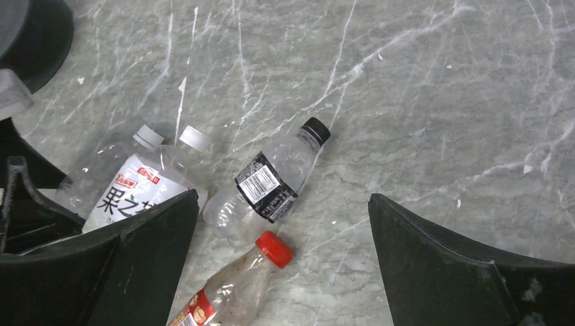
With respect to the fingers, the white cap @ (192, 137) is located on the left.
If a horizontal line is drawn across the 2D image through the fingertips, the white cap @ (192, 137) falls above it.
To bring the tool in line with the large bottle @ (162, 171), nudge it left.
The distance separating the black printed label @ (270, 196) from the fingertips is 6 in.
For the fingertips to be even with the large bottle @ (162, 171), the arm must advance 4 in.
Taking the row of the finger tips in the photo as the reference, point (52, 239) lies below it.
